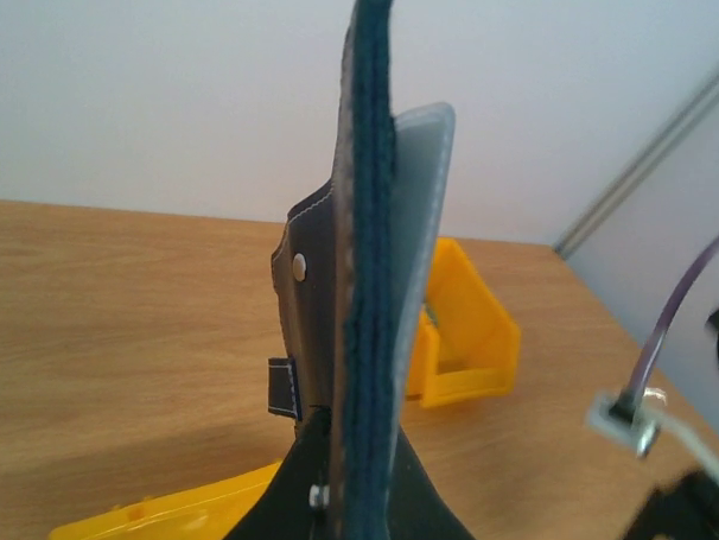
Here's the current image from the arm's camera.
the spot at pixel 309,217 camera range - 4.1 inches
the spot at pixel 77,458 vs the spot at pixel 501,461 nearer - the spot at pixel 77,458
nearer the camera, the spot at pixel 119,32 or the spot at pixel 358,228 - the spot at pixel 358,228
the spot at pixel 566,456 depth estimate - 19.2 inches
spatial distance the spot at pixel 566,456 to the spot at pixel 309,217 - 19.4 inches
